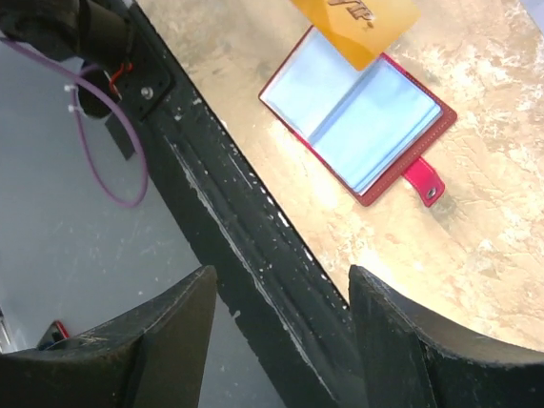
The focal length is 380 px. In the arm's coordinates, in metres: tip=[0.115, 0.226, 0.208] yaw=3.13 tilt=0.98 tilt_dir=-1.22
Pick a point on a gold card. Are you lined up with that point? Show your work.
Gold card: pixel (359, 23)
Where the gripper would land if lowered straight down: (388, 253)
Gap right in the image ≈ 0.001 m
Gap up in the image ≈ 0.156 m
Image right, in the arm's axes = (cos(yaw), sin(yaw)) = (cos(3.13), sin(3.13)) = (-1.000, 0.012)
Image up, in the arm's axes = (-sin(yaw), cos(yaw)) = (-0.012, -1.000)
Move = gap right * image right + gap up * image up = 0.001 * (-1.000, 0.012) + 0.156 * (-0.012, -1.000) = (-0.003, -0.156) m
Goal = tip + move = (0.115, 0.226) + (-0.003, -0.156) = (0.112, 0.070) m
Length of the move = sqrt((-0.003)^2 + (-0.156)^2) = 0.156 m
Lined up (within 0.02 m)? 0.156 >= 0.02, so no
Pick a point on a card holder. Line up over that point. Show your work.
Card holder: pixel (305, 117)
Where the gripper would land if lowered straight down: (388, 253)
Gap right in the image ≈ -0.071 m
Gap up in the image ≈ 0.123 m
Image right, in the arm's axes = (cos(yaw), sin(yaw)) = (cos(3.13), sin(3.13)) = (-1.000, 0.012)
Image up, in the arm's axes = (-sin(yaw), cos(yaw)) = (-0.012, -1.000)
Move = gap right * image right + gap up * image up = -0.071 * (-1.000, 0.012) + 0.123 * (-0.012, -1.000) = (0.070, -0.124) m
Goal = tip + move = (0.115, 0.226) + (0.070, -0.124) = (0.185, 0.102) m
Length of the move = sqrt(0.070^2 + (-0.124)^2) = 0.142 m
Lined up already (within 0.02 m)? 0.142 >= 0.02, so no
